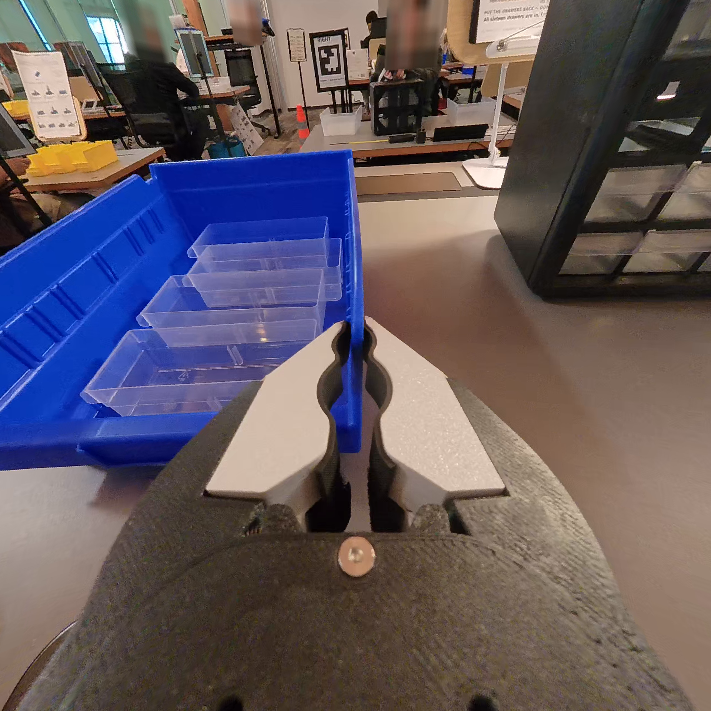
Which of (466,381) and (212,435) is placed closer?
(212,435)

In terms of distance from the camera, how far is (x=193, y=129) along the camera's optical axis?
3.31 meters

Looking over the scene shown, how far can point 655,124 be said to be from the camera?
199mm

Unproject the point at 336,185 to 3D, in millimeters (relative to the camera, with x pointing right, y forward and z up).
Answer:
(-22, 330, 188)

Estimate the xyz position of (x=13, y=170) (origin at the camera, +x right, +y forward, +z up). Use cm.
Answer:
(-155.8, 135.9, 84.1)

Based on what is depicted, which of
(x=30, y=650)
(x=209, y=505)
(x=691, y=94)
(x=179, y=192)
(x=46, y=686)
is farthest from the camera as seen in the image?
(x=179, y=192)

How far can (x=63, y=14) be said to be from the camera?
425.7 cm

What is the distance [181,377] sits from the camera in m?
0.23

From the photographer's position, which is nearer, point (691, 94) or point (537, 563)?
point (537, 563)

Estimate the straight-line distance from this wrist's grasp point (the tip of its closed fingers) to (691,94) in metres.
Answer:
0.25

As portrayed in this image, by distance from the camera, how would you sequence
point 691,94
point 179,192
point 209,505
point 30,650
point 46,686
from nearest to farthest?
point 46,686 → point 209,505 → point 30,650 → point 691,94 → point 179,192

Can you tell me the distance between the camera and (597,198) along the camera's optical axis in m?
0.22

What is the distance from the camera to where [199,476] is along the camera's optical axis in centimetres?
6.8

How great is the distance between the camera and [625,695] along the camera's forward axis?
0.123 feet

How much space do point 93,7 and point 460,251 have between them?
7486 mm

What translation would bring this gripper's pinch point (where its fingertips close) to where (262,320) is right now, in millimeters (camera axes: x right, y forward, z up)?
(-79, 101, 14)

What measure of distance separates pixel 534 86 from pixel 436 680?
402 millimetres

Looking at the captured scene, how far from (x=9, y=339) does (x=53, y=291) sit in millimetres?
43

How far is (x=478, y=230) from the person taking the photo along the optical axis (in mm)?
386

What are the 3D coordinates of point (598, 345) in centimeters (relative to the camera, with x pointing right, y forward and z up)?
(19.3, 23.6, 0.8)

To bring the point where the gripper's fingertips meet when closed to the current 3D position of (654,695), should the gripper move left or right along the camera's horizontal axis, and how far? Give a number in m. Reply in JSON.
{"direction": "right", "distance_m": 0.040}

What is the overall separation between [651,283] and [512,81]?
1737mm

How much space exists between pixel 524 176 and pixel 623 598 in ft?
1.07

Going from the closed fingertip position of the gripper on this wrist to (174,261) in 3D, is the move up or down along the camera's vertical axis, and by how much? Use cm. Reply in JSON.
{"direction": "up", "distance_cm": 8.7}

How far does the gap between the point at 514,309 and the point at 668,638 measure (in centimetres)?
22.0

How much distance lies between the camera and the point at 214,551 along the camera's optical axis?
0.170 feet
